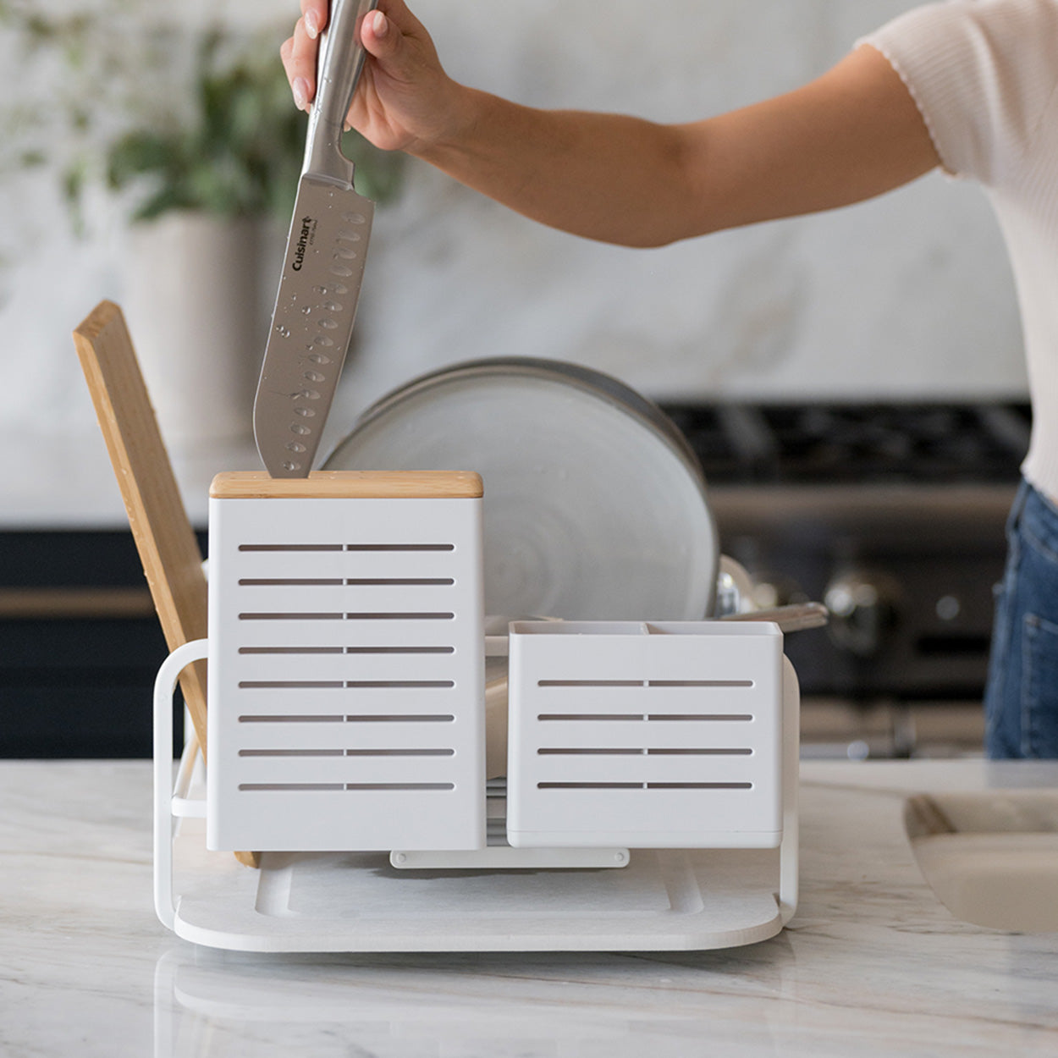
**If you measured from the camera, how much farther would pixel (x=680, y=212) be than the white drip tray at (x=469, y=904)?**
0.4 m.

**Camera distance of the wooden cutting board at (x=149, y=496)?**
1.3 m.

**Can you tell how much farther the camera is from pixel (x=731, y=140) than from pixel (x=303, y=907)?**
0.4 m.

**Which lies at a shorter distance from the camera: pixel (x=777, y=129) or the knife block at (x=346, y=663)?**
The knife block at (x=346, y=663).

